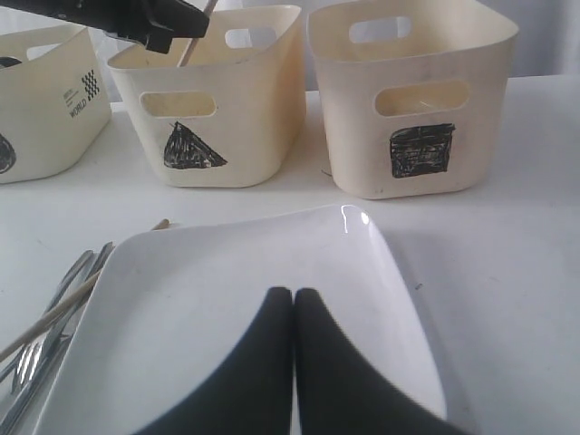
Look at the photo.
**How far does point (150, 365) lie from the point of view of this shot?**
0.288 metres.

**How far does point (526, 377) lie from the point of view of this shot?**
0.252 metres.

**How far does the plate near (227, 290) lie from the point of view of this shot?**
0.333 metres.

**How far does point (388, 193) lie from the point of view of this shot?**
0.398 metres.

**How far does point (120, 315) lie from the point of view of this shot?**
0.322 metres.

